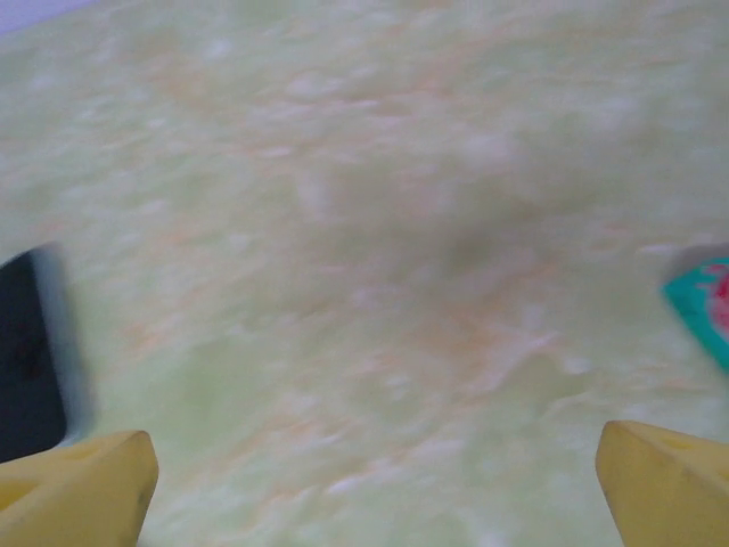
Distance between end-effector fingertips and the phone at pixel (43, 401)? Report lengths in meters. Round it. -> 0.27 m
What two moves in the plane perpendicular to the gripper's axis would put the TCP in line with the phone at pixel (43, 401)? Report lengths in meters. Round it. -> left by 0.20 m, down by 0.11 m
